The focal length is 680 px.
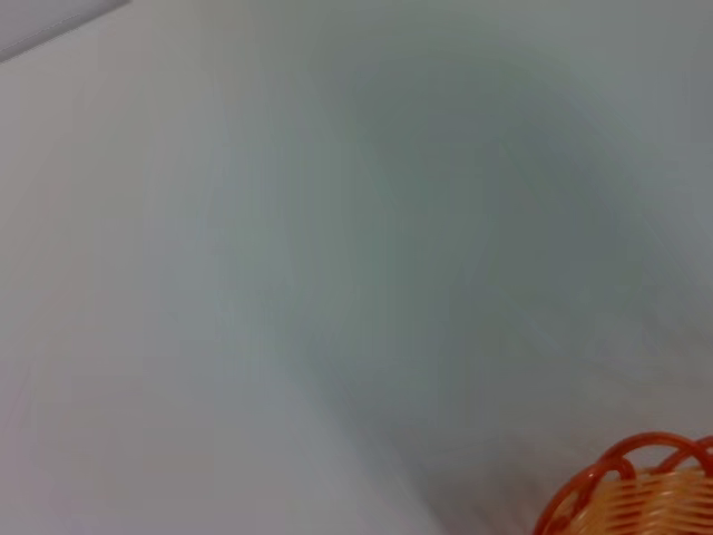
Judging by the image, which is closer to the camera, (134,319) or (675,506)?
(675,506)

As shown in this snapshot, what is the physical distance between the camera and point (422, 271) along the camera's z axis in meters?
0.256

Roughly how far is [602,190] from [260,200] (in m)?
0.138

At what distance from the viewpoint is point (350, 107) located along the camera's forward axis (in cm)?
28.0

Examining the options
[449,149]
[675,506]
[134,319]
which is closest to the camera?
[675,506]

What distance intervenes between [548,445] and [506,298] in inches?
2.15

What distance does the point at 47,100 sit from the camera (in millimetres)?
269

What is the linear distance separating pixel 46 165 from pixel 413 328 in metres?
0.151

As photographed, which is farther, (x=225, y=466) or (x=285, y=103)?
(x=285, y=103)

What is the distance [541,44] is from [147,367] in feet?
0.707

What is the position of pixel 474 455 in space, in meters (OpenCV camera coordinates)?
(0.042, 0.063, 0.232)

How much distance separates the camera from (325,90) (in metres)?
0.282

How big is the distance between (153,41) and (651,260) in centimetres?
21.9

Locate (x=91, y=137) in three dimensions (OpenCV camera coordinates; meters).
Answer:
(-0.099, -0.051, 0.264)

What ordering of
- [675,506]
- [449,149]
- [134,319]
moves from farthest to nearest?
[449,149]
[134,319]
[675,506]

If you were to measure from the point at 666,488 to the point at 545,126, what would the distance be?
0.494 feet

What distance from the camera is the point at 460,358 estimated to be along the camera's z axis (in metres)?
0.244

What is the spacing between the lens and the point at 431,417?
235 millimetres

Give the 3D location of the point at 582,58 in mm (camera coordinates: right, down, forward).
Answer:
(103, -94, 302)

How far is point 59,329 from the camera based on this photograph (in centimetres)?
23.5

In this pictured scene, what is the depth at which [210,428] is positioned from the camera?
22.7cm

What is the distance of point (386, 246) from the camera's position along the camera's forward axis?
25.8 cm
